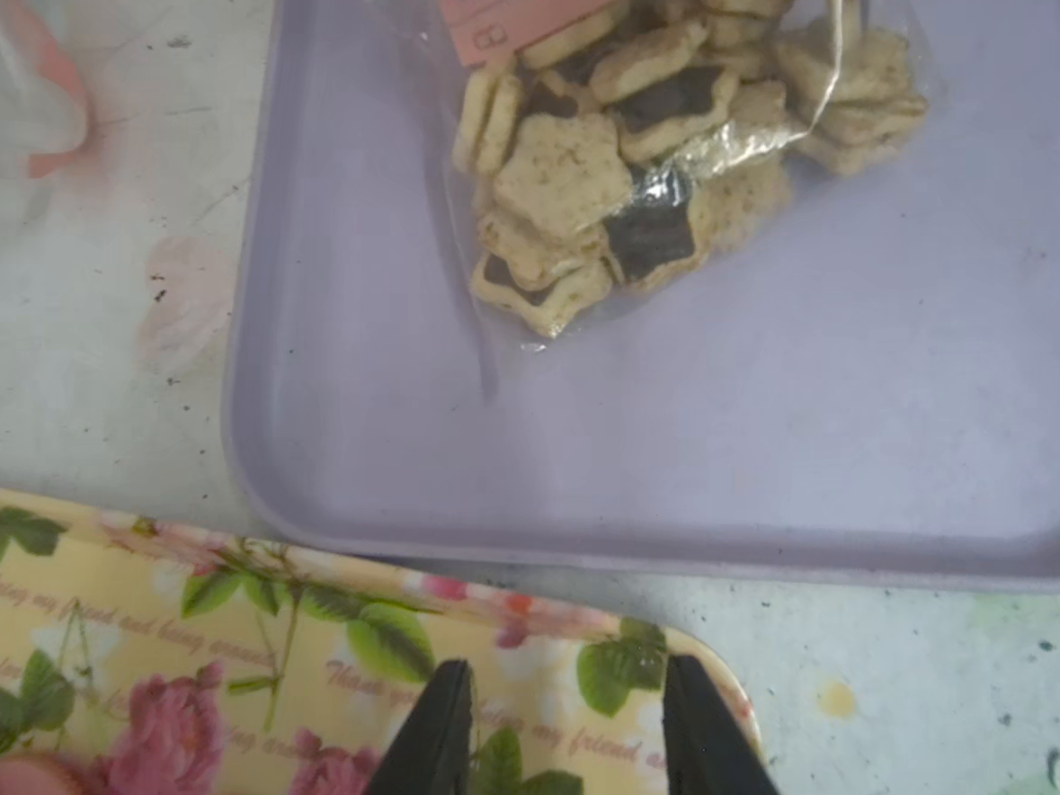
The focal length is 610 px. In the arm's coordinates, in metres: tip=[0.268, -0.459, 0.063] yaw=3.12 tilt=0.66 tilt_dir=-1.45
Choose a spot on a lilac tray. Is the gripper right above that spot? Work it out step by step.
Lilac tray: at (900, 400)
Going straight down, the gripper lands at: (593, 632)
Error right in the picture: about 0.073 m
Error up in the picture: about 0.049 m
Picture right, in the arm's axes = (cos(yaw), sin(yaw)) = (cos(3.12), sin(3.12)) = (-1.000, 0.022)
Picture up, in the arm's axes = (-sin(yaw), cos(yaw)) = (-0.022, -1.000)
Move = error right * picture right + error up * picture up = 0.073 * (-1.000, 0.022) + 0.049 * (-0.022, -1.000) = (-0.074, -0.047) m
Goal = tip + move = (0.268, -0.459) + (-0.074, -0.047) = (0.194, -0.506) m
Distance to move = sqrt((-0.074)^2 + (-0.047)^2) = 0.088 m
Lined up (within 0.02 m)? 0.088 >= 0.02, so no
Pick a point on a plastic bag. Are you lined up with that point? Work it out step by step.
Plastic bag: at (660, 22)
Going straight down, the gripper lands at: (593, 632)
Error right in the picture: about 0.017 m
Error up in the picture: about 0.125 m
Picture right, in the arm's axes = (cos(yaw), sin(yaw)) = (cos(3.12), sin(3.12)) = (-1.000, 0.022)
Picture up, in the arm's axes = (-sin(yaw), cos(yaw)) = (-0.022, -1.000)
Move = error right * picture right + error up * picture up = 0.017 * (-1.000, 0.022) + 0.125 * (-0.022, -1.000) = (-0.020, -0.125) m
Goal = tip + move = (0.268, -0.459) + (-0.020, -0.125) = (0.248, -0.584) m
Distance to move = sqrt((-0.020)^2 + (-0.125)^2) = 0.127 m
Lined up (within 0.02 m)? 0.127 >= 0.02, so no
